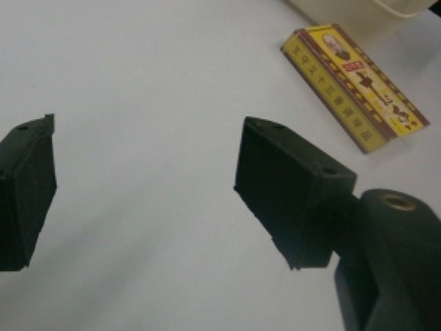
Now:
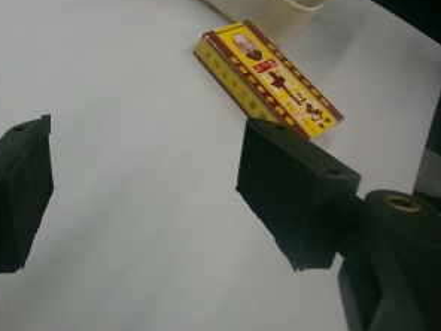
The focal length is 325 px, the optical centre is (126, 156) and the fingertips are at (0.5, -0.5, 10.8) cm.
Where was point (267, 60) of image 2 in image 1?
[355, 61]
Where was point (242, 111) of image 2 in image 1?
[325, 106]
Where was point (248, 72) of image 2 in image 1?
[337, 69]
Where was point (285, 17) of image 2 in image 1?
[376, 22]
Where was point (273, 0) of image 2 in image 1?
[366, 4]
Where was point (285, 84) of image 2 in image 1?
[372, 85]
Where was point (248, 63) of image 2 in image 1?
[337, 61]
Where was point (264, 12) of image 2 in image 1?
[353, 17]
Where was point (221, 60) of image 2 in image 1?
[311, 55]
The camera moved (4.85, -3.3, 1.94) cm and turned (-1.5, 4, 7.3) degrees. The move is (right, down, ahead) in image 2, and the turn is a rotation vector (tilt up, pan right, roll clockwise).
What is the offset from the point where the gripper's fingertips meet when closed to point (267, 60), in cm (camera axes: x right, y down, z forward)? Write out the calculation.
Match in image 1: (355, 61)
Lens distortion: small
Corrected for the turn = (355, 61) rotated by (1.5, -4, -7.3) degrees = (311, 30)
Parallax in x = 311 - 267 = 44 px
Pixels from centre = 311 - 126 = 185 px
Depth = (focal length * move right - pixels from centre * move ahead) / parallax = (325 * 4.85 - 185 * 1.94) / 44 = (1576.25 - 358.9) / 44 = 1217.35 / 44 = 27.7 cm
Right of the camera = (x - centre x) * depth / focal length = (267 - 126) * 27.7 / 325 = 12.0 cm
Down from the camera = (y - centre y) * depth / focal length = (60 - 156) * 27.7 / 325 = -8.2 cm
Offset = (right, down, depth) - fingertips = (12.0, -8.2, 27.7) - (0.5, -0.5, 10.8) = (11.5, -7.7, 16.9) cm
Between the fingers? no
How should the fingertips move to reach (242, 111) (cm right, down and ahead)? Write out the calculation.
Match in image 1: (325, 106)
Lens distortion: small
Corrected for the turn = (325, 106) rotated by (1.5, -4, -7.3) degrees = (288, 77)
Parallax in x = 288 - 242 = 46 px
Pixels from centre = 288 - 126 = 162 px
Depth = (focal length * move right - pixels from centre * move ahead) / parallax = (325 * 4.85 - 162 * 1.94) / 46 = (1576.25 - 314.28) / 46 = 1261.97 / 46 = 27.4 cm
Right of the camera = (x - centre x) * depth / focal length = (242 - 126) * 27.4 / 325 = 9.8 cm
Down from the camera = (y - centre y) * depth / focal length = (111 - 156) * 27.4 / 325 = -3.8 cm
Offset = (right, down, depth) - fingertips = (9.8, -3.8, 27.4) - (0.5, -0.5, 10.8) = (9.3, -3.3, 16.6) cm
Between the fingers? no
